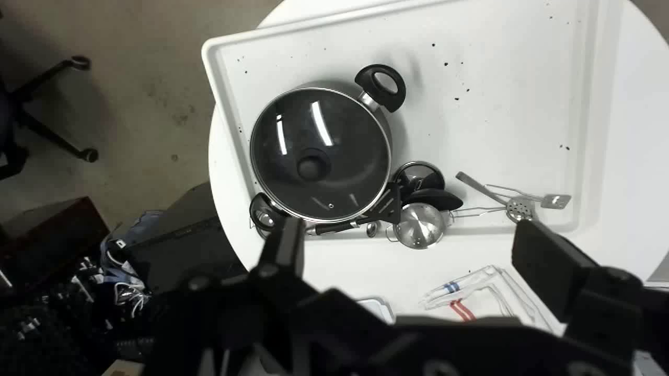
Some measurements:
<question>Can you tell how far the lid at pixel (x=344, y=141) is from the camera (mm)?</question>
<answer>654 mm</answer>
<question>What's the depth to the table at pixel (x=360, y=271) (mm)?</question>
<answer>889 mm</answer>
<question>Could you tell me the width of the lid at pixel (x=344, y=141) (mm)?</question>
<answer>251 mm</answer>
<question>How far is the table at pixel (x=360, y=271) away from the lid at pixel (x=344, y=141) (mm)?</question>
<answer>363 mm</answer>
